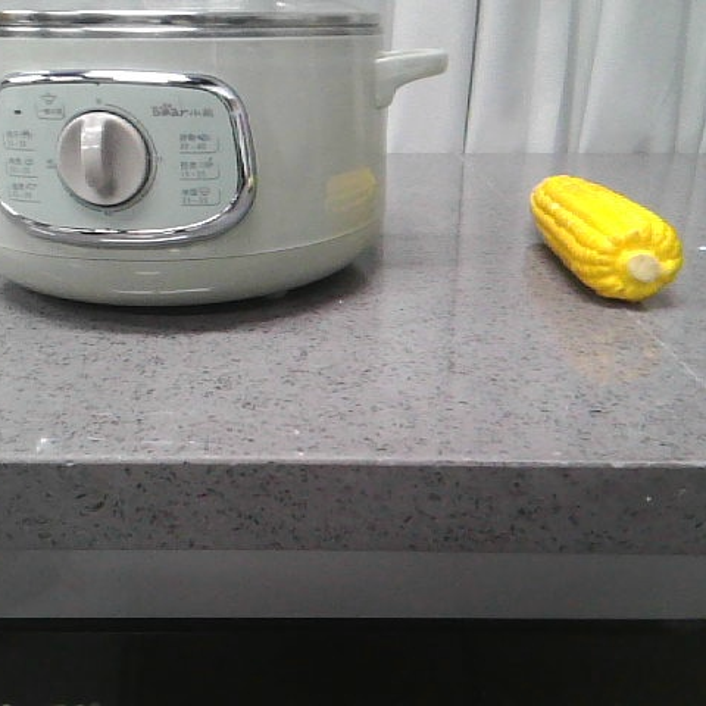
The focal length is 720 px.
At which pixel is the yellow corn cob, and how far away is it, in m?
(612, 244), 0.366 m
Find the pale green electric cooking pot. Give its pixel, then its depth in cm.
(96, 169), 29.7 cm
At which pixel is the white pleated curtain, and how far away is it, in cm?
(518, 77), 81.3 cm
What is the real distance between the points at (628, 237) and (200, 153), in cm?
21.6
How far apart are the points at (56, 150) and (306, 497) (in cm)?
18.5
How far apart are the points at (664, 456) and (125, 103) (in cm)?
25.0
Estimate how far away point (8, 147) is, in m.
0.32
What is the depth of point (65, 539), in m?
0.27
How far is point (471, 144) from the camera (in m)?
0.83
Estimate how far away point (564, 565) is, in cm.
29.3
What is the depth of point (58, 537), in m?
0.27
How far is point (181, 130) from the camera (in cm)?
30.8
